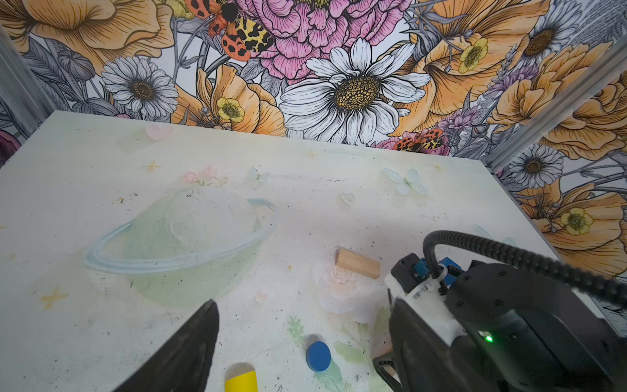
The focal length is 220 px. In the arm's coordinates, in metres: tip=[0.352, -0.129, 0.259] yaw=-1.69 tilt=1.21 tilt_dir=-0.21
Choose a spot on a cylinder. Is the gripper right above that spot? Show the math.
Cylinder: pixel (318, 355)
Where the gripper would land: (257, 371)
Gap right in the picture ~ 0.075 m
Gap up in the picture ~ 0.014 m
Picture right, in the arm's axes = (cos(yaw), sin(yaw)) = (cos(-1.69), sin(-1.69)) = (-0.119, -0.993)
Picture up, in the arm's axes = (-sin(yaw), cos(yaw)) = (0.993, -0.119)
Move = gap right * picture right + gap up * picture up = 0.075 * (-0.119, -0.993) + 0.014 * (0.993, -0.119) = (0.005, -0.076) m
New position = tip + move = (0.352, -0.129) + (0.005, -0.076) = (0.357, -0.205) m
Length of the move = sqrt(0.005**2 + (-0.076)**2) = 0.076 m
Lined up (within 0.02 m)? 0.076 >= 0.02, so no
